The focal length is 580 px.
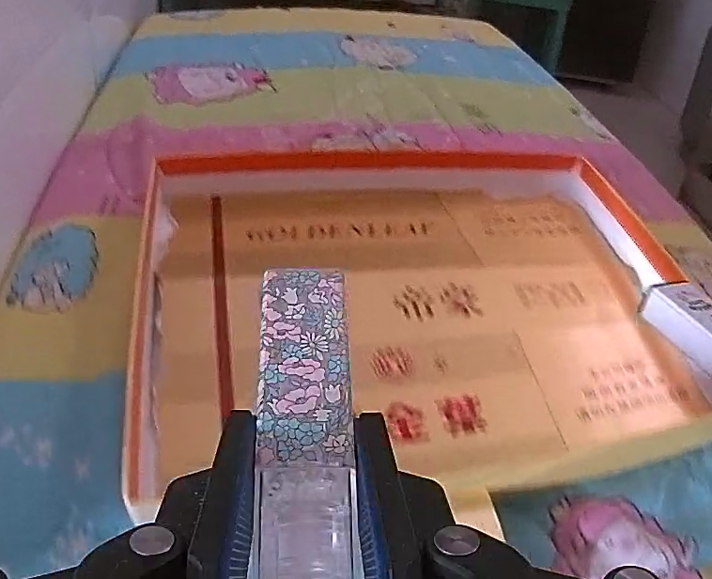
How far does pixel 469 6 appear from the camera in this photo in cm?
219.4

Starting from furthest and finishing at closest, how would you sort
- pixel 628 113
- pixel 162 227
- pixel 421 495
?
pixel 628 113, pixel 162 227, pixel 421 495

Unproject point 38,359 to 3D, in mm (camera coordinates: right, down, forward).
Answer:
(-153, 35, 249)

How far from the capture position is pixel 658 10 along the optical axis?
2008 mm

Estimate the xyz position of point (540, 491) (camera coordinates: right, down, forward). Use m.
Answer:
(0.080, 0.086, 0.230)

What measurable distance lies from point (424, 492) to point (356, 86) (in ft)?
1.596

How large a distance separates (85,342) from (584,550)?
247mm

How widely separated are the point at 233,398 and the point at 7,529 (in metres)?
0.114

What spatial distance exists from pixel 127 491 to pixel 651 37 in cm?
260.6

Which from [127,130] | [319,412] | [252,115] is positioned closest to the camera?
[319,412]

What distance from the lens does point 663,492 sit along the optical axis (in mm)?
232

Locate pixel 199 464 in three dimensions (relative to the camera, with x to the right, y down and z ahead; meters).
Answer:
(-0.063, 0.072, 0.223)

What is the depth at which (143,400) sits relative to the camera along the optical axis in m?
0.222

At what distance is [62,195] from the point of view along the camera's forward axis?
1.155ft

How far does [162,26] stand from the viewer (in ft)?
2.110

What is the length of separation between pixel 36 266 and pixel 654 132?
2.132 meters

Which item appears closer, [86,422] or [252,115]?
[86,422]

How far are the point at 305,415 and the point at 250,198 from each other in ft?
0.876

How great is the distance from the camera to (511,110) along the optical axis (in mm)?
533

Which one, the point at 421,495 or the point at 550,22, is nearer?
the point at 421,495

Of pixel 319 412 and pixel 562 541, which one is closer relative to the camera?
pixel 319 412

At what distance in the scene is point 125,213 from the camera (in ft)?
1.127

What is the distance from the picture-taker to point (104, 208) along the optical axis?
345mm
